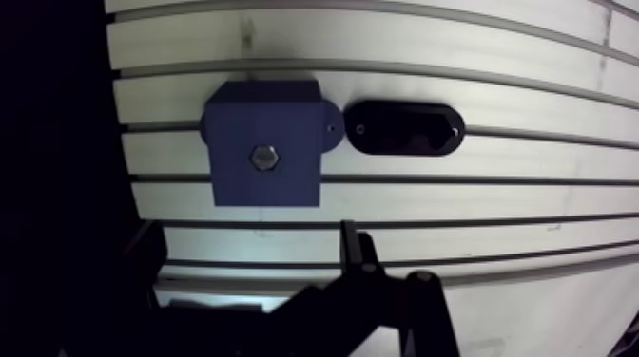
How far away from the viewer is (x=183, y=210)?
33.4 cm

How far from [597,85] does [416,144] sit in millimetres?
223

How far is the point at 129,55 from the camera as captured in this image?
0.861ft

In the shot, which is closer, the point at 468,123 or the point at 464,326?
the point at 468,123

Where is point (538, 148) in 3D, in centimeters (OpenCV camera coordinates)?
(22.4, -4.0, 31.5)

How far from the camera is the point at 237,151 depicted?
9.18 inches

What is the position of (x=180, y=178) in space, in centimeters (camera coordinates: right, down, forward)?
(-12.7, -1.0, 32.5)

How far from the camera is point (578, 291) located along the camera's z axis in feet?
1.33

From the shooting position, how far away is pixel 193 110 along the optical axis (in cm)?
29.0

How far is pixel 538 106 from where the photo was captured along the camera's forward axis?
293 millimetres

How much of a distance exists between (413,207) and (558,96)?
18.7cm

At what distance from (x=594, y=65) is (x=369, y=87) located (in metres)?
0.24

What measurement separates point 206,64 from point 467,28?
0.22m

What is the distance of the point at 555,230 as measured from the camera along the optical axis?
365 mm

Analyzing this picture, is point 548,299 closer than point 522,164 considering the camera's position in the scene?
No

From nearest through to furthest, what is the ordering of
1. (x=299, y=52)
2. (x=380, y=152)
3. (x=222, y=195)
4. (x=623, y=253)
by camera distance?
(x=222, y=195) → (x=299, y=52) → (x=380, y=152) → (x=623, y=253)

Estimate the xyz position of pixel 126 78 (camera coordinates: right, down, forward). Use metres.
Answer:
(-0.163, -0.095, 0.274)

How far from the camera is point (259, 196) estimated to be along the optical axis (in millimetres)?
250

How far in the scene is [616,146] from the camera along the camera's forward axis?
0.32 m

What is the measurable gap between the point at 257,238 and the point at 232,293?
0.07 m

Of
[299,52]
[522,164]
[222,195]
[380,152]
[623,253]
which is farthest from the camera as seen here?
[623,253]

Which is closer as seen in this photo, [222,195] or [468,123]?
[222,195]

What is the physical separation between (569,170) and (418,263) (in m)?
0.20
